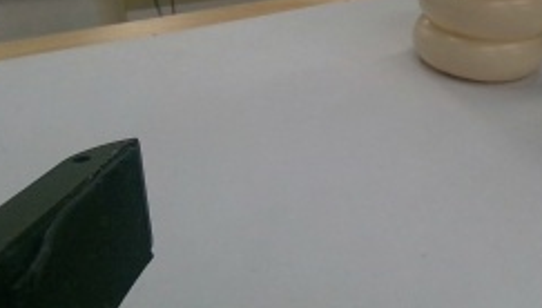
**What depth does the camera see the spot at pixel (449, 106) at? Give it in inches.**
12.5

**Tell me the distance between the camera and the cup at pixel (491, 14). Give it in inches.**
12.1

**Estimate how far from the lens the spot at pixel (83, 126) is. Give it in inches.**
12.3

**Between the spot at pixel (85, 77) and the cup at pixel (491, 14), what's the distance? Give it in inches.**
11.3

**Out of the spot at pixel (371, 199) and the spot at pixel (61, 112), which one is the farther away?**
spot at pixel (61, 112)

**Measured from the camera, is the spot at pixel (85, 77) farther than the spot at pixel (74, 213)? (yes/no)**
Yes.

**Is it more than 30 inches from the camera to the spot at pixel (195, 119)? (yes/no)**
No.

